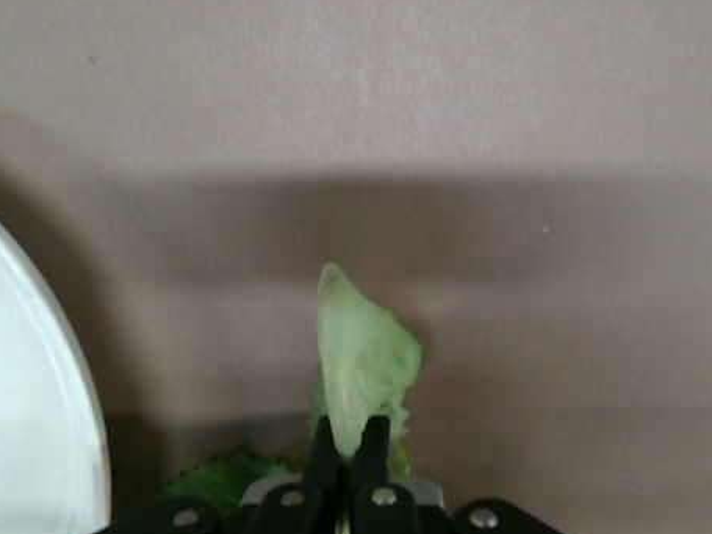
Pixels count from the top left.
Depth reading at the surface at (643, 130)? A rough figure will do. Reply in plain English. It's about 152mm away.
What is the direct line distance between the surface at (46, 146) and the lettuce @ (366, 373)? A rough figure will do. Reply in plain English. 105mm or so.
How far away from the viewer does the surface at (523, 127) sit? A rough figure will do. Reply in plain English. Maybe 155mm.
